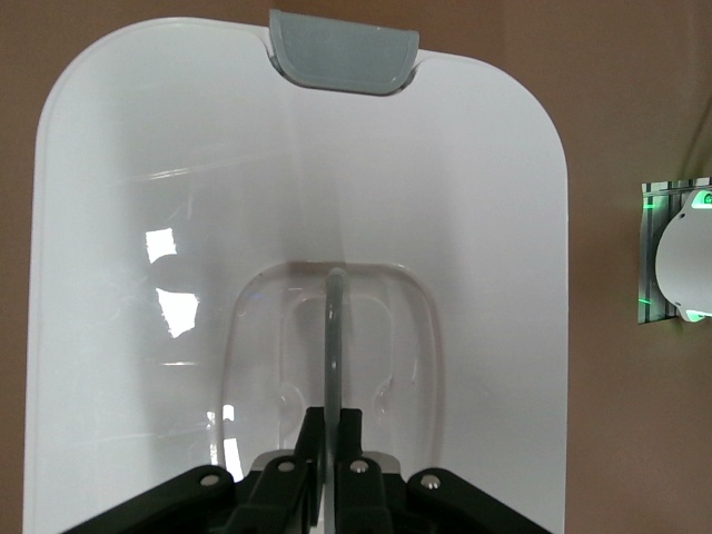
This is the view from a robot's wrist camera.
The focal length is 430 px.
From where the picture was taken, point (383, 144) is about 7.9 inches away.
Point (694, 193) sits 22.9 inches from the camera.
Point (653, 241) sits 23.1 inches from the camera.
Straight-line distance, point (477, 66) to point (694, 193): 21.8 inches.
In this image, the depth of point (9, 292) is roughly 14.4 inches.
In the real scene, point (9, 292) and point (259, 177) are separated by 12.3 inches, point to point.
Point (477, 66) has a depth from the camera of 7.8 inches.
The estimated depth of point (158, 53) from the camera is 6.9 inches.
